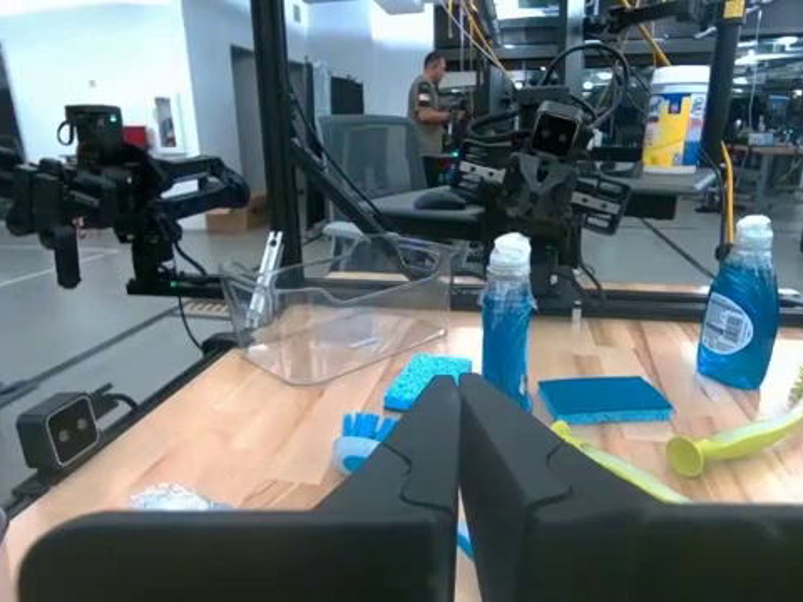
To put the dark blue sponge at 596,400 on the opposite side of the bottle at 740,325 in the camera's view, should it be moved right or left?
right
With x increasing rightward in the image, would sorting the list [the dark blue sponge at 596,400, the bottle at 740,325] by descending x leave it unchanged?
no
